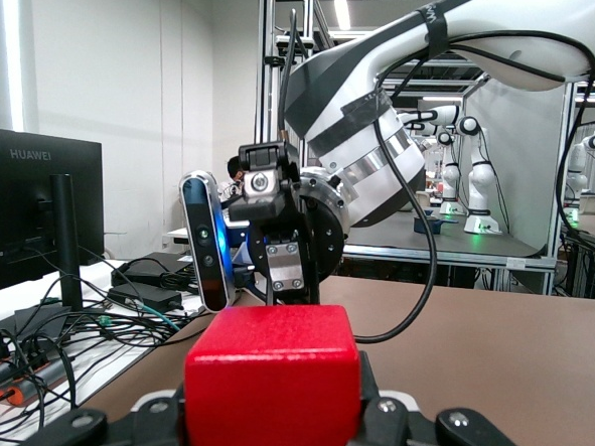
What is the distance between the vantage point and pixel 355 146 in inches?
15.83

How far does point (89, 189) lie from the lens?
106.1cm

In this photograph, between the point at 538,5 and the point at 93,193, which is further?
the point at 93,193

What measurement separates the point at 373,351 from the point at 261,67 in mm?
956

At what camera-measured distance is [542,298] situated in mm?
1159

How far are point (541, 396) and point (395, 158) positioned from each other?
53.0cm

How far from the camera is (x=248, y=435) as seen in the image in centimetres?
10.6

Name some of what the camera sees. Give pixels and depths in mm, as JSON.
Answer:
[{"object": "red block", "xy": [272, 382], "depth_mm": 105}]

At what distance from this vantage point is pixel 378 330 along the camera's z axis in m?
0.90

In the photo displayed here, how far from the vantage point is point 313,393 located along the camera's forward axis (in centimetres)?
10.4

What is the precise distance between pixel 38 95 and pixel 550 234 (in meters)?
3.11

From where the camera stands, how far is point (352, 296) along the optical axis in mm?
1153

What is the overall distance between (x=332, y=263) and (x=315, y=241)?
2.9 cm

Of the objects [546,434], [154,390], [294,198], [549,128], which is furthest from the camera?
[549,128]

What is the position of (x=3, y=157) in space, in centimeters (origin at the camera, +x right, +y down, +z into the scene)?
(-59.1, -13.2, 79.3)

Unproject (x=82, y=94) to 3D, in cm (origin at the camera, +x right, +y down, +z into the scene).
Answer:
(-159.4, -95.4, 290.8)

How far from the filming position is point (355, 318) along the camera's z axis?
0.97 m

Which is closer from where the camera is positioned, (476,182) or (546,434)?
(546,434)
